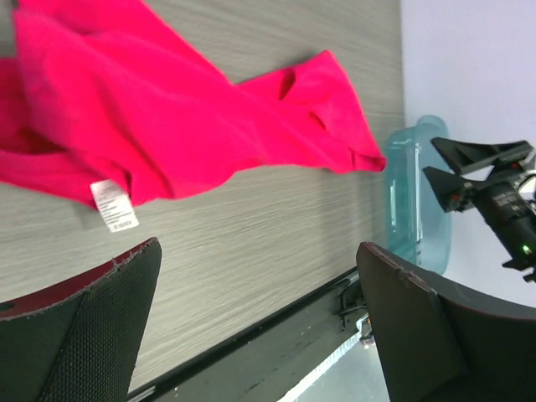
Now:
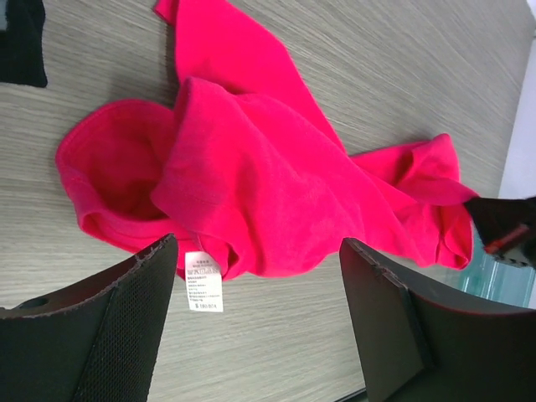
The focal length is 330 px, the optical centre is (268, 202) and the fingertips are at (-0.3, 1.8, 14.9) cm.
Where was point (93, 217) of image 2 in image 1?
out of view
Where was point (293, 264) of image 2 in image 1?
[201, 183]
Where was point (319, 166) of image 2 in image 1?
[195, 91]
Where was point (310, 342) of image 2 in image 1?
[249, 255]
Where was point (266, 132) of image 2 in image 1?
[125, 64]
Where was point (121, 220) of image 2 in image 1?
[10, 155]
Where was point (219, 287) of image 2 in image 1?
[129, 204]
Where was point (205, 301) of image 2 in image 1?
[121, 220]
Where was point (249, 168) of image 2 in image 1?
[111, 94]
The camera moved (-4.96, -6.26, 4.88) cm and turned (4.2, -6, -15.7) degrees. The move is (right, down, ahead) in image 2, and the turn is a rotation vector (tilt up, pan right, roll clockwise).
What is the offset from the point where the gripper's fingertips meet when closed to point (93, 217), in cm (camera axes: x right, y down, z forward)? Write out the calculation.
Same point in image 1: out of view, so can't triangulate
Depth by eye ≈ 17.4 cm
Right of the camera = (x − centre x) × depth / focal length = (93 − 268) × 17.4 / 330 = -9.2 cm
Down from the camera = (y − centre y) × depth / focal length = (217 − 202) × 17.4 / 330 = 0.8 cm
From the fingertips = (right, down, depth) − fingertips = (-9.2, 0.8, 17.4) − (-0.3, 1.8, 14.9) = (-8.9, -1.0, 2.5) cm
Is that point where the fingertips would close? no
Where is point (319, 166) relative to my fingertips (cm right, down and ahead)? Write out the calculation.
Same point in image 1: (195, 91)
Lens distortion: small
Corrected for the turn = (195, 91) rotated by (-4.2, 6, 15.7) degrees = (260, 108)
Disparity in x = 260 − 319 = -59 px
Pixels from centre = 260 − 268 = -8 px
Depth = (focal length × move right − pixels from centre × move ahead) / disparity = (330 × (-4.96) − (-8) × 4.88) / (-59) = (-1636.8 − (-39.04)) / (-59) = -1597.76 / (-59) = 27.1 cm
Right of the camera = (x − centre x) × depth / focal length = (319 − 268) × 27.1 / 330 = 4.2 cm
Down from the camera = (y − centre y) × depth / focal length = (166 − 202) × 27.1 / 330 = -3.0 cm
From the fingertips = (right, down, depth) − fingertips = (4.2, -3.0, 27.1) − (-0.3, 1.8, 14.9) = (4.5, -4.8, 12.2) cm
Is that point where the fingertips would close? no
